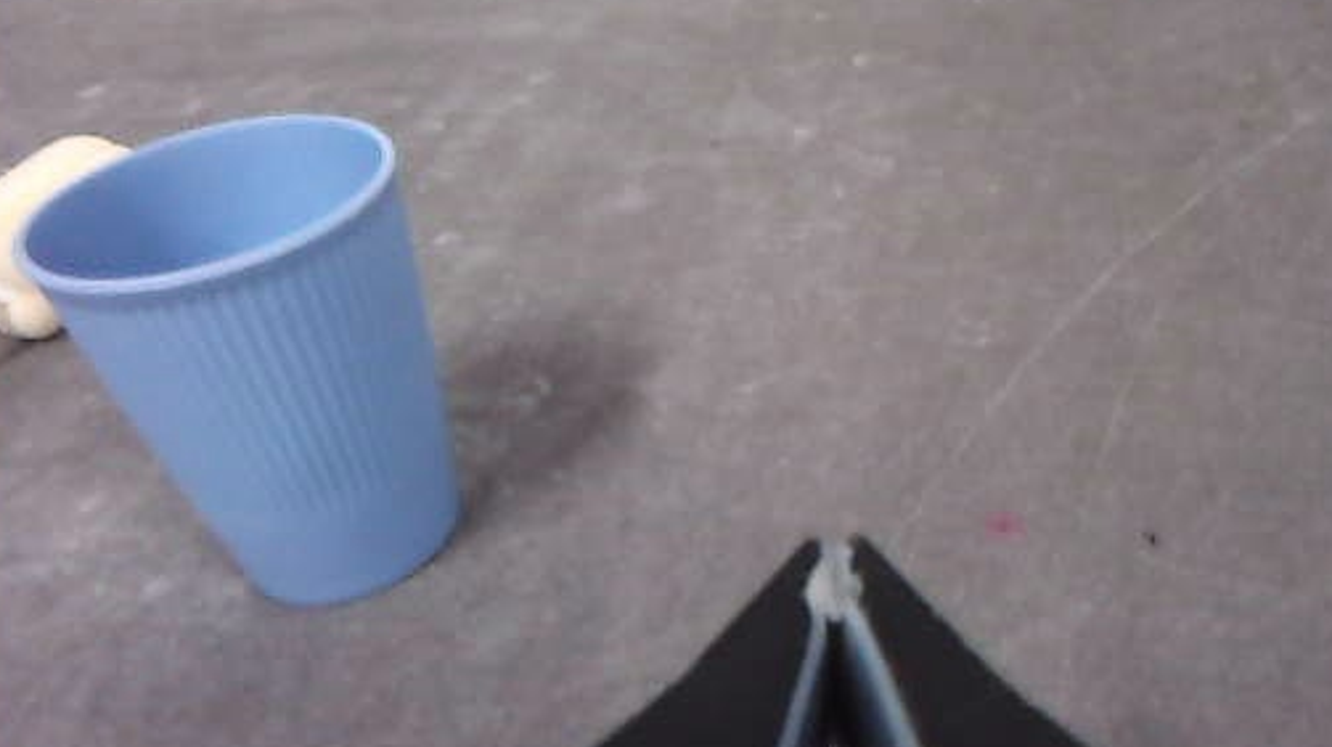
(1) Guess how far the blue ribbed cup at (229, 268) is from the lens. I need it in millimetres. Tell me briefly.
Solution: The blue ribbed cup at (229, 268) has a depth from the camera of 245 millimetres.
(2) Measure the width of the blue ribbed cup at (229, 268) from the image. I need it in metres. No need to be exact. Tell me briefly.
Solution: Edge to edge, the blue ribbed cup at (229, 268) spans 0.07 metres.
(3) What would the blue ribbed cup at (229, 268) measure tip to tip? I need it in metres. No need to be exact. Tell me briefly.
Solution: The estimated length of the blue ribbed cup at (229, 268) is 0.12 metres.
